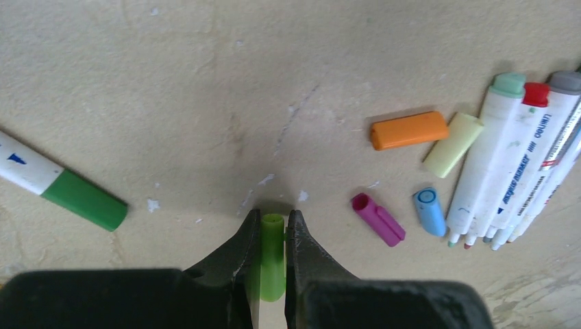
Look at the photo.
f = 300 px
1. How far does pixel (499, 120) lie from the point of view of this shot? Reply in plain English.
The range from the camera to pixel (499, 120) is 13 cm.
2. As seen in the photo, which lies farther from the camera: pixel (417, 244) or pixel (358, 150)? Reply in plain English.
Ranking pixel (417, 244) and pixel (358, 150) by depth, the farther comes out as pixel (417, 244).
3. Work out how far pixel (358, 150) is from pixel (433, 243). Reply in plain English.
Measured in 3D, the distance from pixel (358, 150) to pixel (433, 243) is 10 cm.
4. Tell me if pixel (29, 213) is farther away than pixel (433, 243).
No
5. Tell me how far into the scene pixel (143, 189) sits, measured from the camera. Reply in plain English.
Pixel (143, 189) lies at roughly 13 cm from the camera.
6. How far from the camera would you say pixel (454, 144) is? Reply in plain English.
Along the camera's viewing axis, pixel (454, 144) is 13 cm out.
